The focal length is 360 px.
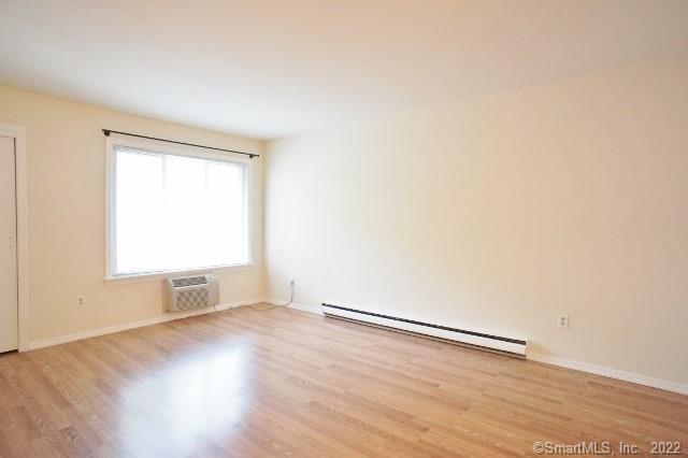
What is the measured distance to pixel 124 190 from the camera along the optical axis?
412 cm

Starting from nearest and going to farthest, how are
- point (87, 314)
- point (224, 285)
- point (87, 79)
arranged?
point (87, 79)
point (87, 314)
point (224, 285)

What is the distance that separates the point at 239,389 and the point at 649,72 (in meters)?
3.95

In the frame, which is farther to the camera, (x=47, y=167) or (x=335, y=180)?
(x=335, y=180)

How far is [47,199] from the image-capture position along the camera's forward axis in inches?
140

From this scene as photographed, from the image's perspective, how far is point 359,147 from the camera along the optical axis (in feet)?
14.7

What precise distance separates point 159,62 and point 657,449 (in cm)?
413

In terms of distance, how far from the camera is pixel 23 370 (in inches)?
117

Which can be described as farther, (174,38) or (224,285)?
(224,285)

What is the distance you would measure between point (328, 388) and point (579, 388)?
191 centimetres

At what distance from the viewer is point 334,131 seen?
15.5ft

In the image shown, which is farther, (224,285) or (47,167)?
(224,285)

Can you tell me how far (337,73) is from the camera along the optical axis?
117 inches

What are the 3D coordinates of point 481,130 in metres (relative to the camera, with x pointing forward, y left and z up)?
(3.55, -1.35, 0.97)

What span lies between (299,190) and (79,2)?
334 centimetres

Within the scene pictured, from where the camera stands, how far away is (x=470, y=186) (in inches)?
143

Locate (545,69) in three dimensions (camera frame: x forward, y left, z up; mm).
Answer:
(2893, -1621, 1284)

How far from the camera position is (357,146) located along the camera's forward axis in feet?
14.8

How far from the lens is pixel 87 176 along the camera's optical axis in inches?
150

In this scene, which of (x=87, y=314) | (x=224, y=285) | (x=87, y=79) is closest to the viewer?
(x=87, y=79)

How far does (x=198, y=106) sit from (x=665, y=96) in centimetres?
416

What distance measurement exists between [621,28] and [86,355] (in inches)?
193

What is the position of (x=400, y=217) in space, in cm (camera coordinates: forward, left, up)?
(417, -65, 13)
